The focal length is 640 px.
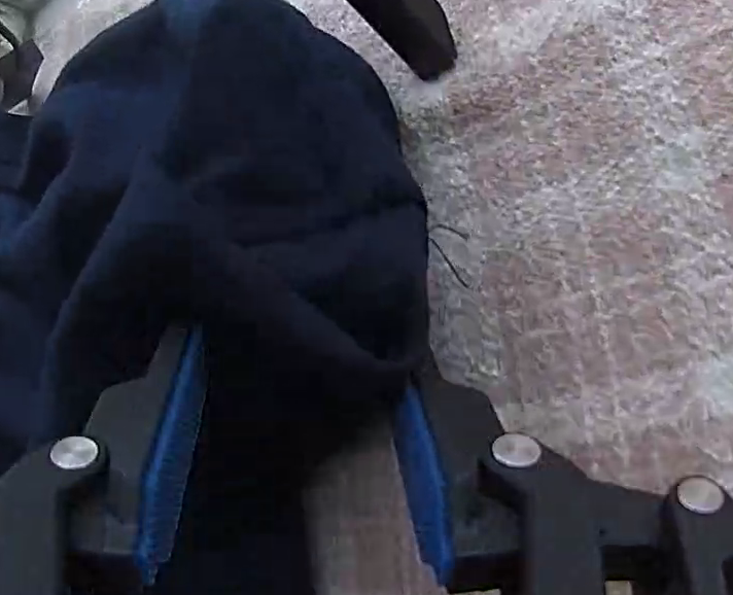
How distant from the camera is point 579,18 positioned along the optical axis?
13.5cm

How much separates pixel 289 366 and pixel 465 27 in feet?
0.318

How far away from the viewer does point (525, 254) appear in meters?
0.138

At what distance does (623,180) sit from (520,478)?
0.242ft

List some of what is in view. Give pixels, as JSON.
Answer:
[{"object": "navy cloth", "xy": [220, 200]}]

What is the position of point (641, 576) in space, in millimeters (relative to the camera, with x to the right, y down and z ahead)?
(39, 40, 77)

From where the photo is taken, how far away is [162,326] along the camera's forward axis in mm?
118

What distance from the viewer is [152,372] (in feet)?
0.337

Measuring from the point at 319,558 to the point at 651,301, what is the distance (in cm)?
10.2

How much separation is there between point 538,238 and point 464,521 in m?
0.074

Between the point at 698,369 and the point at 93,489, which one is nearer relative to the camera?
the point at 93,489

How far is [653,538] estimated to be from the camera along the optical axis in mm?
75

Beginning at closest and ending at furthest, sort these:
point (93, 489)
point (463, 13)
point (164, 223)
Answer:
point (93, 489) → point (164, 223) → point (463, 13)

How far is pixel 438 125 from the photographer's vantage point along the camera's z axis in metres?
0.154

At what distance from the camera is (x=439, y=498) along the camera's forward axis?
8.4 centimetres

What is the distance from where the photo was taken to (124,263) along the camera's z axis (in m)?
0.109

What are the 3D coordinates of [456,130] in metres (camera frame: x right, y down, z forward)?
(0.023, -0.040, 0.151)
